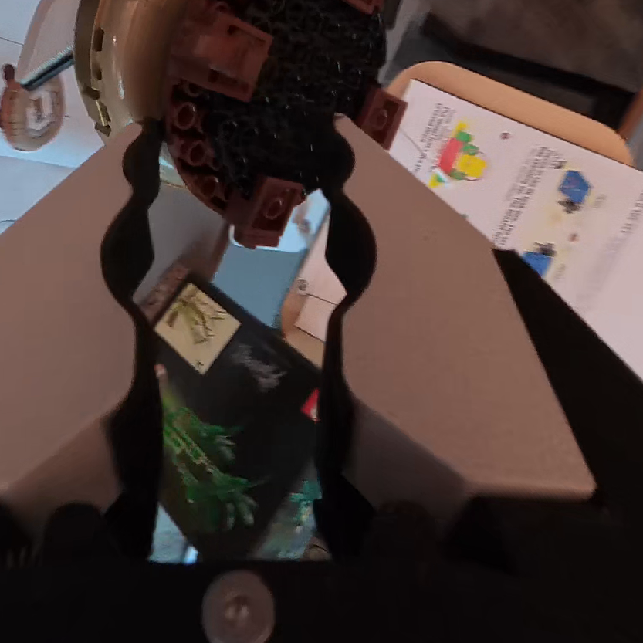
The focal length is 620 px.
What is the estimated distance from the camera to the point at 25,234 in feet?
0.303

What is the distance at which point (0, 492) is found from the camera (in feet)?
0.213

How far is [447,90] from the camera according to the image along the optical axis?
59.4cm

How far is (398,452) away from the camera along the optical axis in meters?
0.073

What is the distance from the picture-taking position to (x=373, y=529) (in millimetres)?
67

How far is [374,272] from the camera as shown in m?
0.093
